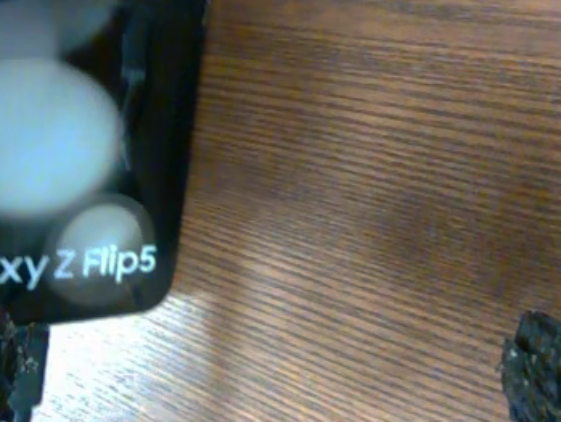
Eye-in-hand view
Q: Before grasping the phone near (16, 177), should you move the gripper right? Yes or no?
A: no
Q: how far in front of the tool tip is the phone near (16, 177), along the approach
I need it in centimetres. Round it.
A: 3 cm
